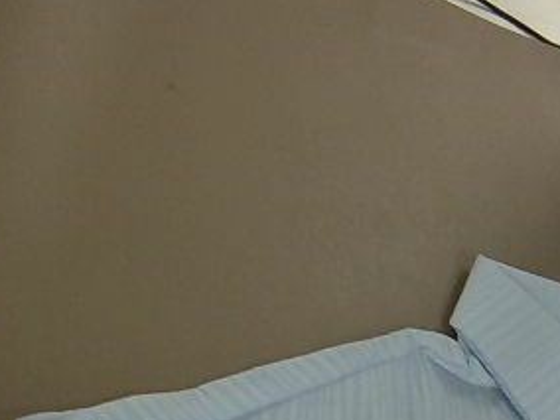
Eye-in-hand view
The range from the camera to the spot at (292, 241) is thirty-seven centimetres.
Given the spot at (547, 24) and the spot at (271, 150), the farther one from the lens is the spot at (547, 24).
From the viewpoint of this photo, the spot at (373, 125) is forty-two centimetres away.
Comparing how far the spot at (156, 395) and the spot at (505, 202) are from the camera, the farther is the spot at (505, 202).
The estimated depth of the spot at (95, 415) from the camera is thirty centimetres.
